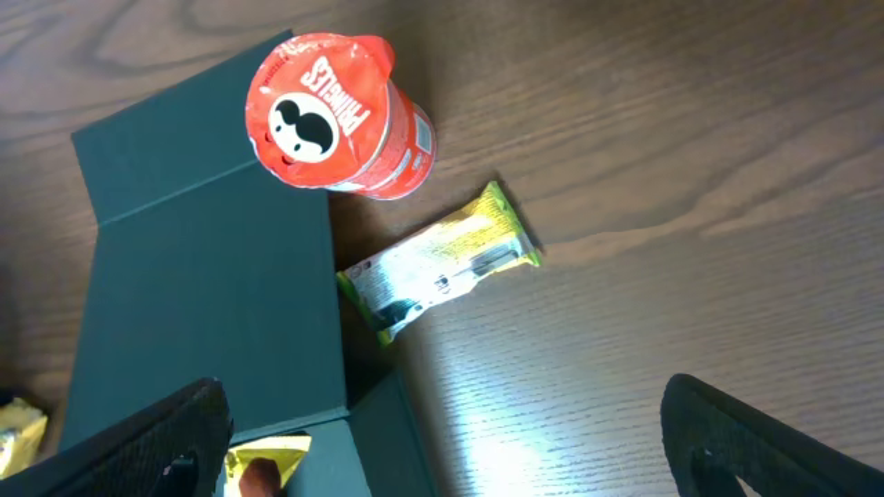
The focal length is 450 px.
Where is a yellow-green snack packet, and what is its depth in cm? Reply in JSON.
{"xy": [471, 246], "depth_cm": 26.3}
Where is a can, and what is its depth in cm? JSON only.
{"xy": [341, 135], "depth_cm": 20.2}
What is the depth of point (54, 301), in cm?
36.0
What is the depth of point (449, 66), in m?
0.29
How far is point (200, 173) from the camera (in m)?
0.32
